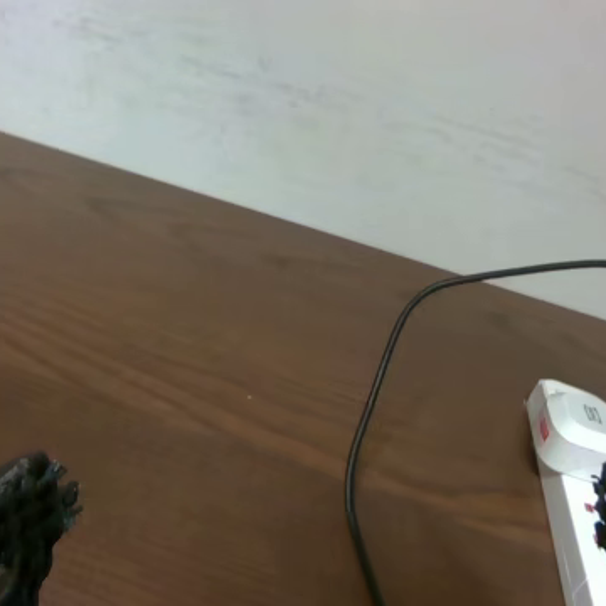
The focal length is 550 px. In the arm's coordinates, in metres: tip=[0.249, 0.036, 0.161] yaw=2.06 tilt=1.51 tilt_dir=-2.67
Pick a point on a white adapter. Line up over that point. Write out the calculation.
White adapter: at (576, 431)
Where the gripper would land: below the picture
Error right in the picture: about 0.177 m
Error up in the picture: about 0.183 m
Picture right, in the arm's axes = (cos(yaw), sin(yaw)) = (cos(2.06), sin(2.06)) = (-0.470, 0.883)
Picture up, in the arm's axes = (-sin(yaw), cos(yaw)) = (-0.883, -0.470)
Move = error right * picture right + error up * picture up = 0.177 * (-0.470, 0.883) + 0.183 * (-0.883, -0.470) = (-0.245, 0.070) m
Target = tip + move = (0.249, 0.036) + (-0.245, 0.070) = (0.004, 0.106) m
Length of the move = sqrt((-0.245)^2 + 0.070^2) = 0.255 m
Lined up before moving (within 0.02 m)? 0.255 >= 0.02, so no
